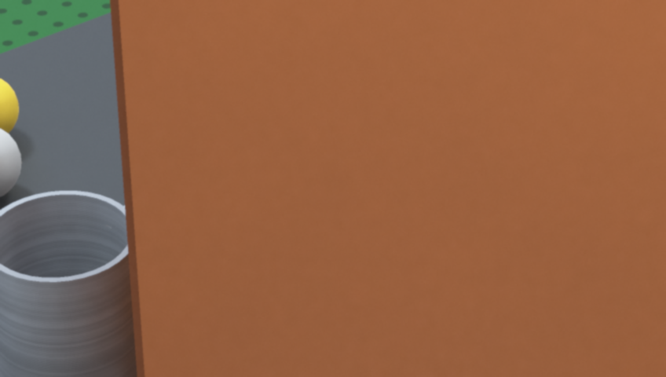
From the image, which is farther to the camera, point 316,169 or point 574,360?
point 574,360

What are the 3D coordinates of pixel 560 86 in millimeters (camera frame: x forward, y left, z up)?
(603, -70, 31)

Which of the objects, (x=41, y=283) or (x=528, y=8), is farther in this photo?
(x=41, y=283)

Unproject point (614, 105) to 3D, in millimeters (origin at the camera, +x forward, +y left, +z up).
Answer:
(607, -87, 26)

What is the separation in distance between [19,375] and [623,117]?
40.7 cm

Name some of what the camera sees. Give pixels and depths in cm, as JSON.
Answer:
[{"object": "mug", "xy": [67, 308], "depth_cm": 89.1}]

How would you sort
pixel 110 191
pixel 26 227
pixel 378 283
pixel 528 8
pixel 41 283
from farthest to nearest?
pixel 110 191 > pixel 26 227 > pixel 41 283 > pixel 378 283 > pixel 528 8

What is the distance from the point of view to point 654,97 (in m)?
0.605

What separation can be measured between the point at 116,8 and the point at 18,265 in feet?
1.226

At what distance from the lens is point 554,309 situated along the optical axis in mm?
652

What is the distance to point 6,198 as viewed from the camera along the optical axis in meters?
1.101

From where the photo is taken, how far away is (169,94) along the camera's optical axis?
60.7 centimetres

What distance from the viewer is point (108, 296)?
2.948ft

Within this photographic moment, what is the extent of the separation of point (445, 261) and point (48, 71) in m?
0.619

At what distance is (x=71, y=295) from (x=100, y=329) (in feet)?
0.087

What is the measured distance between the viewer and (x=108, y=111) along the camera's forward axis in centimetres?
117.6

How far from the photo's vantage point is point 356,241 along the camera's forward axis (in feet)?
2.091

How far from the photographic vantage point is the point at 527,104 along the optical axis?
1.991ft
